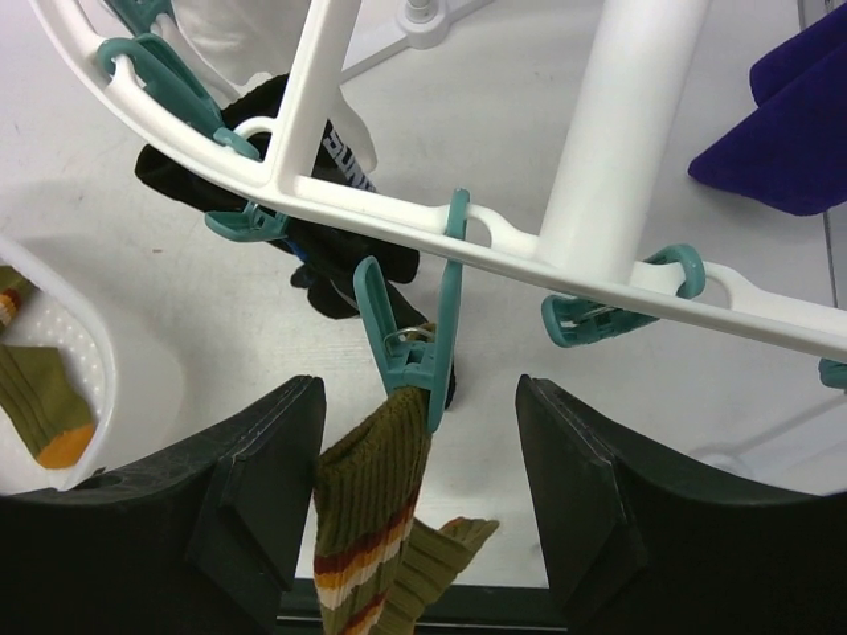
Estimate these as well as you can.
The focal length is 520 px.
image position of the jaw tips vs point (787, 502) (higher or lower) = Higher.
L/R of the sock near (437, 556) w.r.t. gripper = Right.
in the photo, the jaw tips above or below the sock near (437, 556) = Above.
